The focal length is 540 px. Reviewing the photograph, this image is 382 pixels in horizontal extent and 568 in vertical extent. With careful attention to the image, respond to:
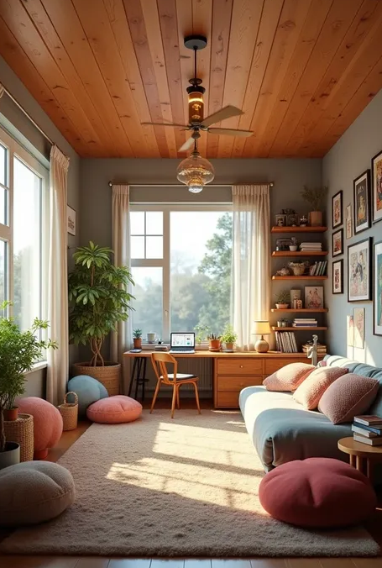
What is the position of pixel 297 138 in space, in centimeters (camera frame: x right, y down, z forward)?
(118, -161, 600)

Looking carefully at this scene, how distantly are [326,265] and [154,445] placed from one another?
10.2 feet

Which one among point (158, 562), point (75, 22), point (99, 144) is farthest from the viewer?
point (99, 144)

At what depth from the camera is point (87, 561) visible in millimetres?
2540

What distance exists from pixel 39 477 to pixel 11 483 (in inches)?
6.0

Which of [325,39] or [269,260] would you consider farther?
[269,260]

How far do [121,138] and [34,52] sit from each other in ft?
6.89

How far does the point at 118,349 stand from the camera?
21.9ft

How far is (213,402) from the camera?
659cm

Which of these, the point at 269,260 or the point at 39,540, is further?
the point at 269,260

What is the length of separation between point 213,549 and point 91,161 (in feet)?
17.4

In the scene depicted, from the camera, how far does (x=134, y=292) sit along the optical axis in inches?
274

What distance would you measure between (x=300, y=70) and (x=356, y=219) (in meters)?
1.64

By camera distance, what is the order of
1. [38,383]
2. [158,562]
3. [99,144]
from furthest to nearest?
[99,144], [38,383], [158,562]

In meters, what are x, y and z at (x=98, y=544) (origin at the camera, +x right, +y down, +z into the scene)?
(-0.45, 1.27, 2.66)

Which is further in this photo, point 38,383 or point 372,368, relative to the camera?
point 38,383

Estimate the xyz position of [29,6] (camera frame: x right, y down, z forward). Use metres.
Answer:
(-1.00, -1.72, 3.37)

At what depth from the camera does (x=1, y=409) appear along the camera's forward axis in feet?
11.6

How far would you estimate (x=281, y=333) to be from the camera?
6.55 meters

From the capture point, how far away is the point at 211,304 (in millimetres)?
6989

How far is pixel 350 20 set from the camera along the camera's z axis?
3.47 metres

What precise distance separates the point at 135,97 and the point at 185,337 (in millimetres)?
2991

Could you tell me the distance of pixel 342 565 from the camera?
2.49 m
